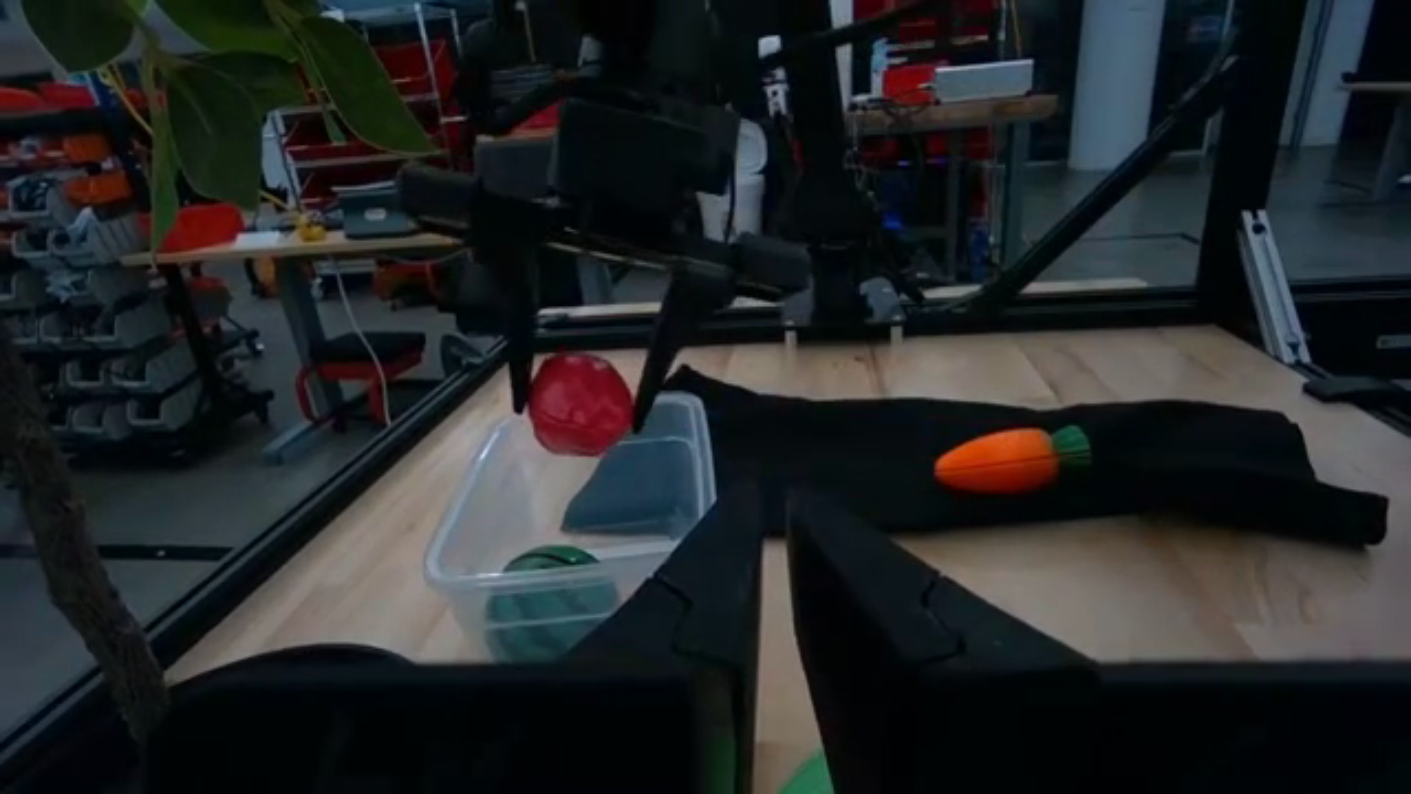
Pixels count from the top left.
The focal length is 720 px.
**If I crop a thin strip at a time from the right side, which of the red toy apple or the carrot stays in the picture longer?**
the red toy apple

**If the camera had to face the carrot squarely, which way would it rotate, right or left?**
right

